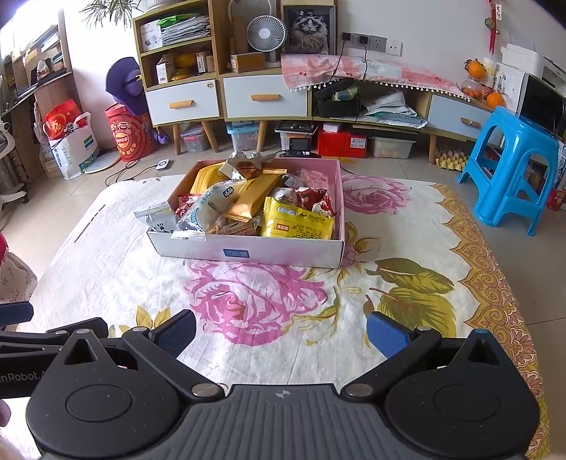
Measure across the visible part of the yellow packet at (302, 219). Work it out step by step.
Actual size ≈ 8.7 cm
Edge pixels: (264, 216), (333, 223)
Apparent size = √((333 - 264)² + (223 - 216)²) = 69 px
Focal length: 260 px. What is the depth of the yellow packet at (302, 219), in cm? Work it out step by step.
Distance = focal length · actual size / apparent size = 260 · 8.7 / 69 = 32.8 cm
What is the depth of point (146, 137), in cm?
125.9
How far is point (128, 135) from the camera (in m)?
1.192
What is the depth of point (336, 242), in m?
0.285
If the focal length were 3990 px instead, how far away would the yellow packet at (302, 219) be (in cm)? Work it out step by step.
Distance = focal length · actual size / apparent size = 3990 · 8.7 / 69 = 503.1 cm
